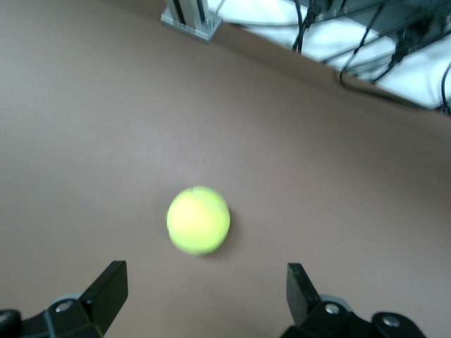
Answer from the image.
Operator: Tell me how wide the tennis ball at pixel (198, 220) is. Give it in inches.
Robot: 2.5 inches
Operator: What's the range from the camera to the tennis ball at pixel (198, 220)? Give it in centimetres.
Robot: 26.1 centimetres
